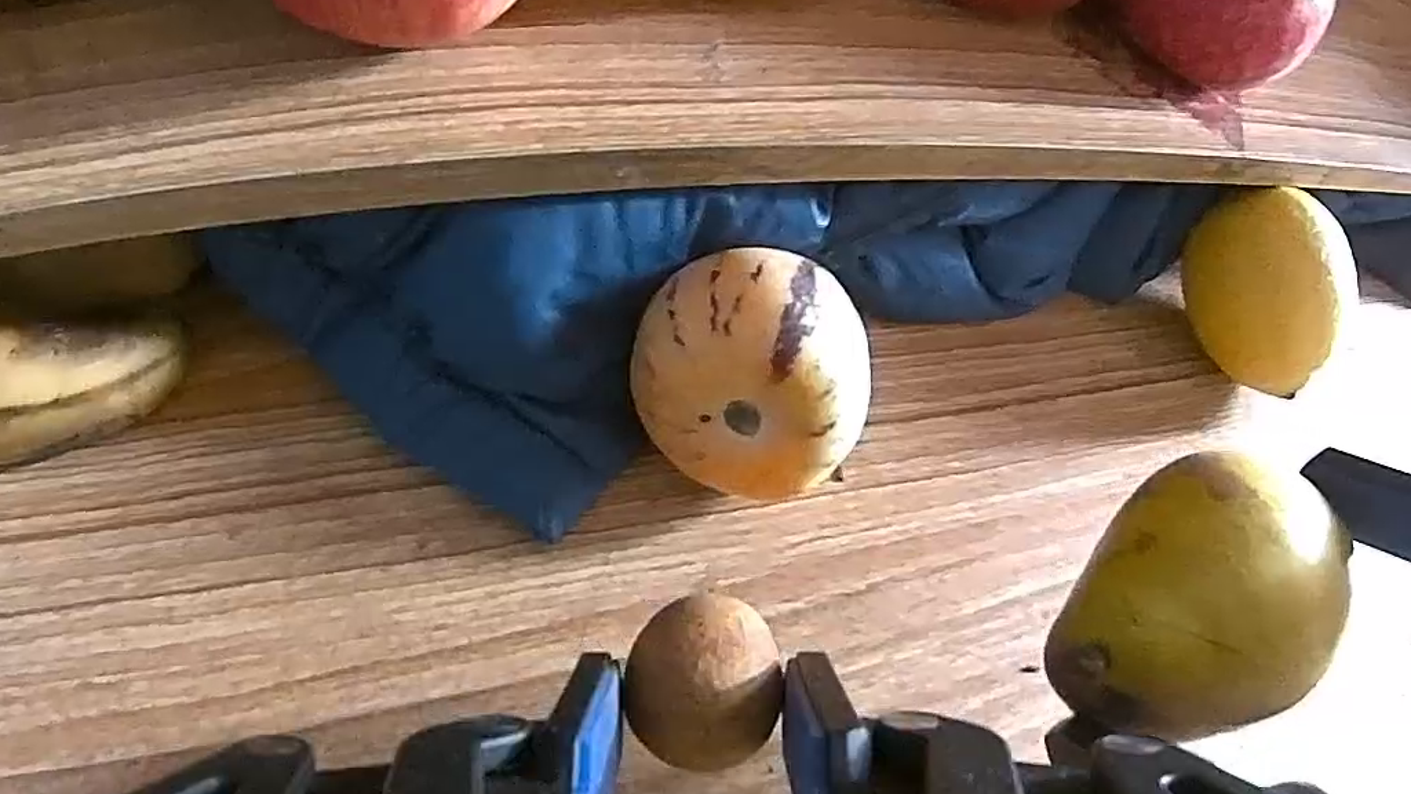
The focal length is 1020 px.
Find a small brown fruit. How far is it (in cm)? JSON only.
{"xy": [703, 681], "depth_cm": 14.4}
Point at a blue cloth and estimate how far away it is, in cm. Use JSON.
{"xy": [487, 334], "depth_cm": 19.7}
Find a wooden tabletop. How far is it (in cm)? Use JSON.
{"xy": [142, 582], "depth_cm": 18.3}
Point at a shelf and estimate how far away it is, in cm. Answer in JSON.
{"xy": [555, 99], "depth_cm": 18.3}
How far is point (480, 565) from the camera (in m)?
0.205
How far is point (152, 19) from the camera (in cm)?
16.8
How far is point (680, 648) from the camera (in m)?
0.148
